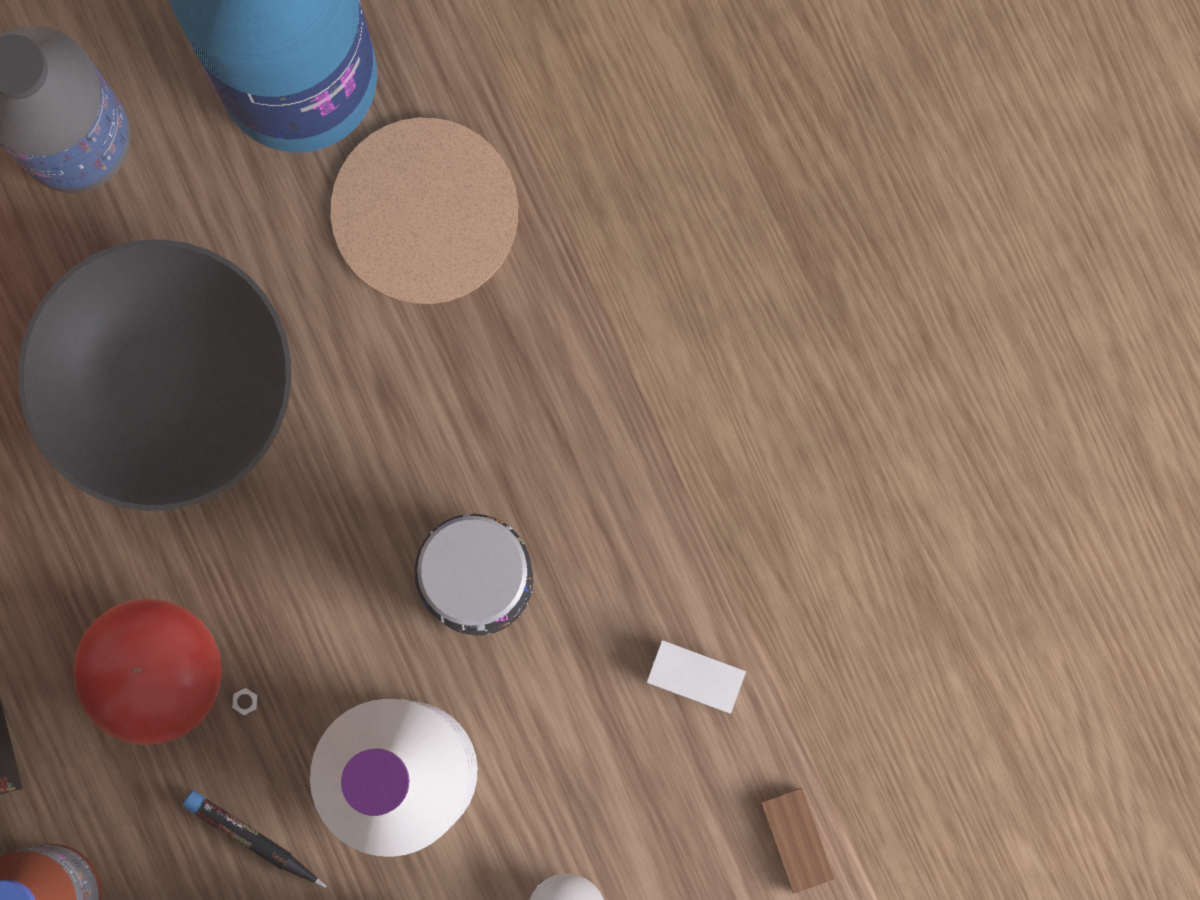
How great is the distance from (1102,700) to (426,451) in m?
0.872

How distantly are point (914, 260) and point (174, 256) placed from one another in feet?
2.925

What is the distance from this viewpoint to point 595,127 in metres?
2.434

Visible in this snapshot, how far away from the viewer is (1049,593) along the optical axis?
2.407 meters

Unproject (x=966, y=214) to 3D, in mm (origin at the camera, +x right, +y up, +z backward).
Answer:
(287, 185, -2432)

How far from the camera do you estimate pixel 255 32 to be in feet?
4.803

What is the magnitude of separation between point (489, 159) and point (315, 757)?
383 millimetres

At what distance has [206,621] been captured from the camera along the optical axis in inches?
66.61

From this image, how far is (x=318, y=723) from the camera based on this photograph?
1.688m

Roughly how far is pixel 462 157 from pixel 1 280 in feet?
0.861

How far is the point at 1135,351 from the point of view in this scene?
2.425 metres

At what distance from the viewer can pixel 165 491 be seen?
1672 millimetres

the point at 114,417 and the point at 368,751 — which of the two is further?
the point at 114,417

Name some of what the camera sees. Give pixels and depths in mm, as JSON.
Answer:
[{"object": "pen", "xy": [247, 836], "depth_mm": 1672}, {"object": "block", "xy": [797, 840], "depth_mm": 1673}]

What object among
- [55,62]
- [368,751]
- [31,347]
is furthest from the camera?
[31,347]

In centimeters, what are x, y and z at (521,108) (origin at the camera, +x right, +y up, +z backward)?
(-6.2, 26.8, -243.5)

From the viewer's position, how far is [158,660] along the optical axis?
1619 mm
